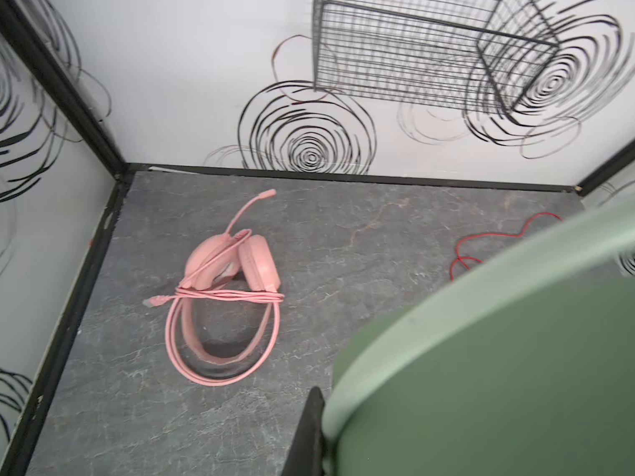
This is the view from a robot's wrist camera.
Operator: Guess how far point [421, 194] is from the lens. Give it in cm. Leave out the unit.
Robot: 67.0
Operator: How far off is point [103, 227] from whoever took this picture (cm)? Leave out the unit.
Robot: 60.6
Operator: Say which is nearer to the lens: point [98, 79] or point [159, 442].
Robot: point [159, 442]
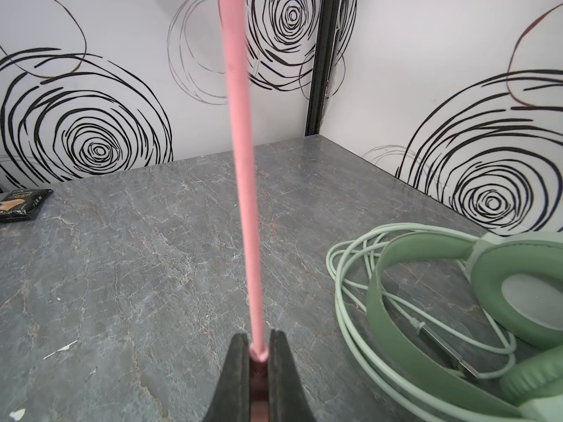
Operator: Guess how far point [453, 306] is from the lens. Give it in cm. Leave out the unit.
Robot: 27.9
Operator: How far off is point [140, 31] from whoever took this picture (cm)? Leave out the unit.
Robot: 40.5
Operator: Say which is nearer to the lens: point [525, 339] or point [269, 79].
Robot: point [525, 339]
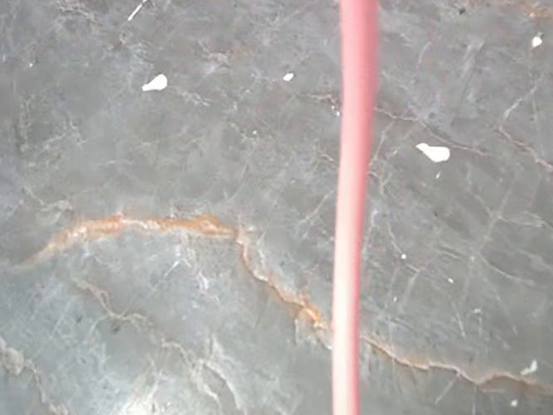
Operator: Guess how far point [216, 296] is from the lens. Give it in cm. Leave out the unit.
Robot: 19.2
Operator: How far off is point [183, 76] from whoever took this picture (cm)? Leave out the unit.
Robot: 23.0
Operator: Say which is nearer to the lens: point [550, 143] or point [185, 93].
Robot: point [550, 143]
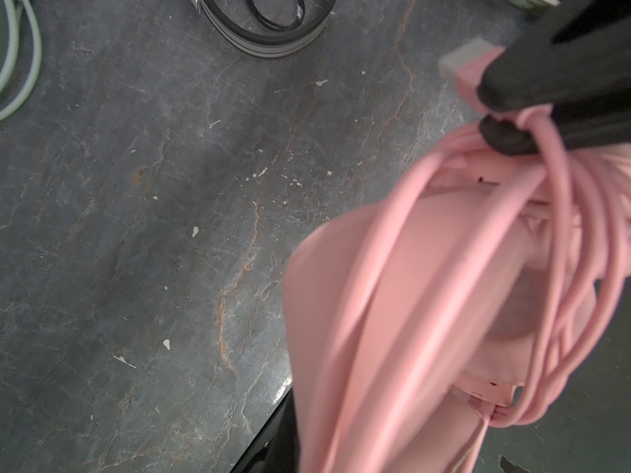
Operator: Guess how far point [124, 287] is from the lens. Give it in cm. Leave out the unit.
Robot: 27.9
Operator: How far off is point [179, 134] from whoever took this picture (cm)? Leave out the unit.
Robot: 29.6
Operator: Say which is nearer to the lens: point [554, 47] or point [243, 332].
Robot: point [554, 47]
